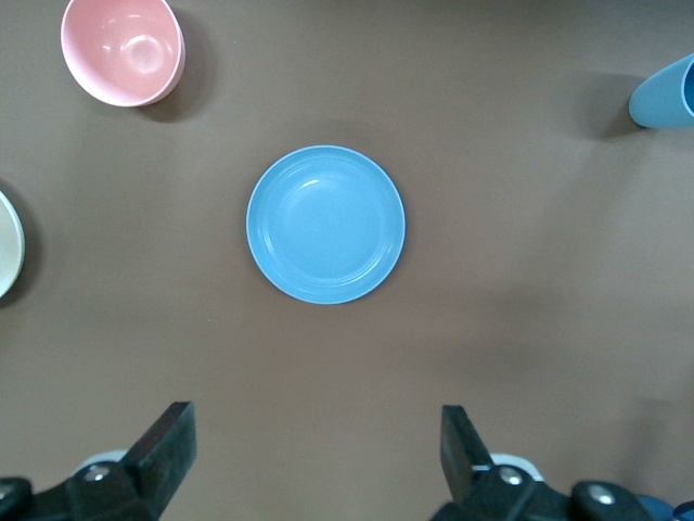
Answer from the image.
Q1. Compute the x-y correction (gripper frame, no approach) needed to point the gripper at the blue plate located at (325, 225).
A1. Go 0.6 in left and 2.5 in up.

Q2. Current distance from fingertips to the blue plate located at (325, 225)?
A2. It's 15.6 in.

